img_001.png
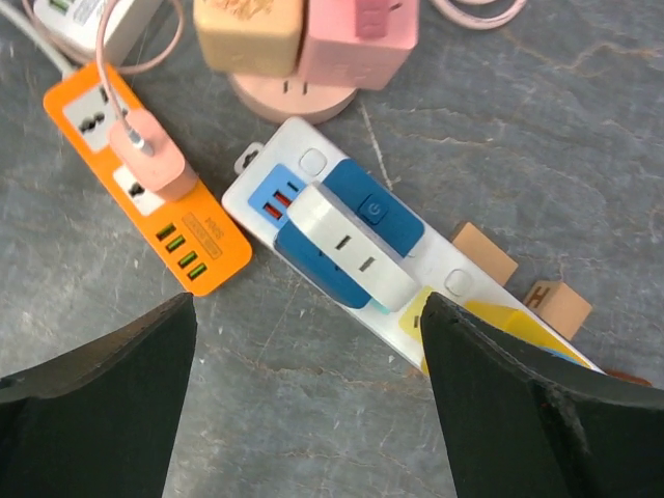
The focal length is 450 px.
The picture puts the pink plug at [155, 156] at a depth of 9.1 in.
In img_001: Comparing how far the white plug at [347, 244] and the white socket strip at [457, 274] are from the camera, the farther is the white socket strip.
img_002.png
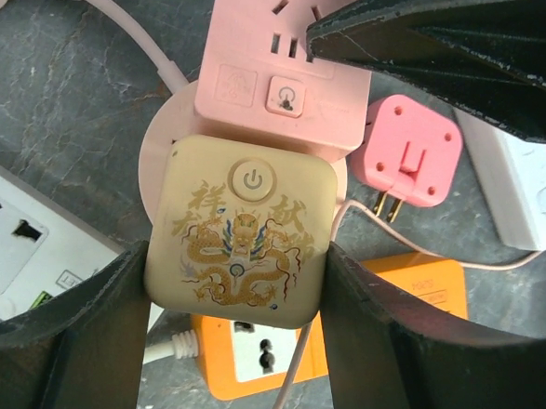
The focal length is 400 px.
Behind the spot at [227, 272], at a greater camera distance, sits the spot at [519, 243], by 6.4 in.
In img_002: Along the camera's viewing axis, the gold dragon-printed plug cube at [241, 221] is 4.9 in out.
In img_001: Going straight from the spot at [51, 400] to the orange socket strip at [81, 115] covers 10.0 in.
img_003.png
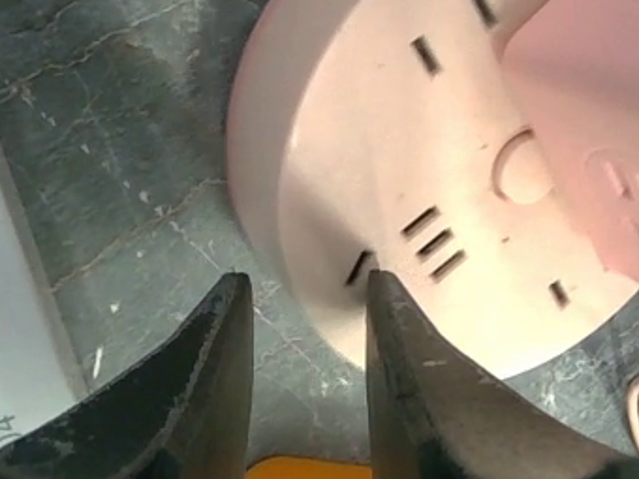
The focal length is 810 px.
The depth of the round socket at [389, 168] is 5.5 in.
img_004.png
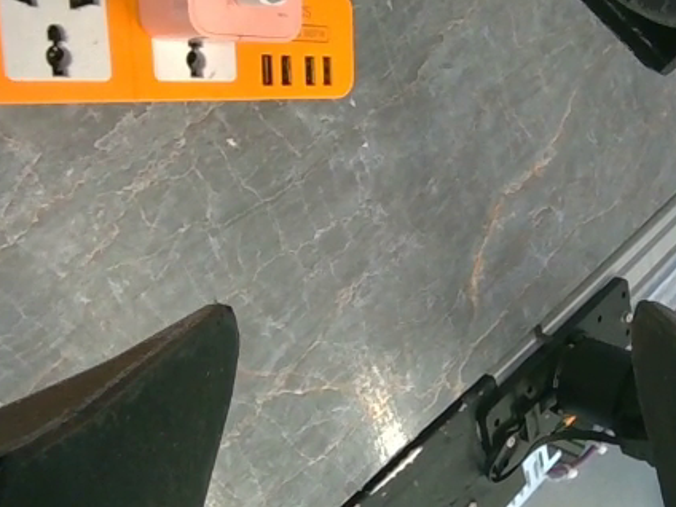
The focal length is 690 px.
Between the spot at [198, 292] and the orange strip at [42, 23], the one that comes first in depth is the orange strip at [42, 23].
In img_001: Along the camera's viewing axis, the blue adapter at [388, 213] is 9.3 in out.
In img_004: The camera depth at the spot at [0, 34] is 9.2 in.
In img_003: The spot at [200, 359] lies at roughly 4.0 in from the camera.
